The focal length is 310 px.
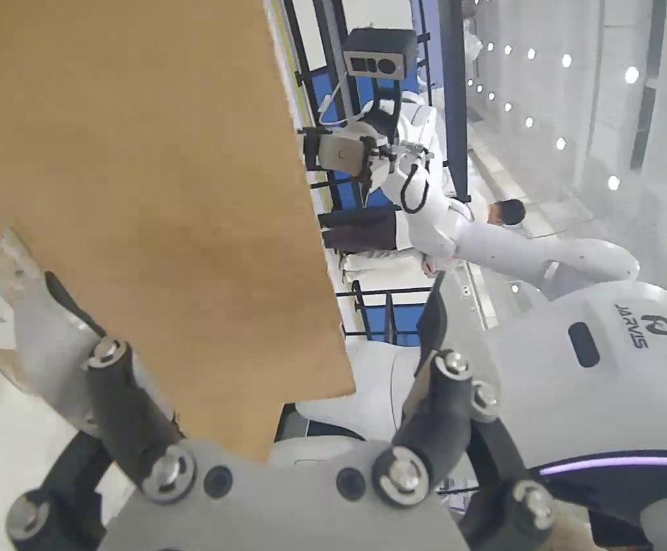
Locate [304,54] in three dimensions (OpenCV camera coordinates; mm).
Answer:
(-251, -2012, 2700)

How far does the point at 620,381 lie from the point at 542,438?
0.353ft

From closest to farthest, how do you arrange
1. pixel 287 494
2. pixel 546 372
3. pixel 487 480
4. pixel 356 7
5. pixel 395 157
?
pixel 287 494
pixel 487 480
pixel 395 157
pixel 546 372
pixel 356 7

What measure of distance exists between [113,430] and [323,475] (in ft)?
0.146

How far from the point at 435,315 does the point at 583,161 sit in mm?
5863

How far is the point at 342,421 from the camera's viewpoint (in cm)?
55.1

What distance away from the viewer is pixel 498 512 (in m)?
0.071

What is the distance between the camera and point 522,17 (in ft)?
15.687

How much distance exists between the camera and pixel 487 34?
498.9 centimetres

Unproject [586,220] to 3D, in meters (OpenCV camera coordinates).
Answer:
(3.400, -0.733, 4.482)

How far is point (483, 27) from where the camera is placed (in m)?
4.929

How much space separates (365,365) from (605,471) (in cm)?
33.7

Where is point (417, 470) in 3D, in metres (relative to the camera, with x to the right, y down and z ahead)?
(0.016, 0.036, 0.061)

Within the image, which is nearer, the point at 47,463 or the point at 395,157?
the point at 47,463

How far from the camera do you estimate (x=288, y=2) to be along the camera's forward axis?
2.441 metres

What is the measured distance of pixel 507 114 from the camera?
18.331ft

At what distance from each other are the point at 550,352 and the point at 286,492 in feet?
1.611

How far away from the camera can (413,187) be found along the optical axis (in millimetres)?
411

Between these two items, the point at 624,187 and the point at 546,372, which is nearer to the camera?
the point at 546,372

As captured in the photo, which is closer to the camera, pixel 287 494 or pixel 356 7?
pixel 287 494

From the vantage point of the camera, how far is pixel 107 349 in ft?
0.228

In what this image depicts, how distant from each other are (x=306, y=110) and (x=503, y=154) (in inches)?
161.61

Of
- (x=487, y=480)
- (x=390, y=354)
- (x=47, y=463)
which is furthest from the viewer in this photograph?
(x=390, y=354)
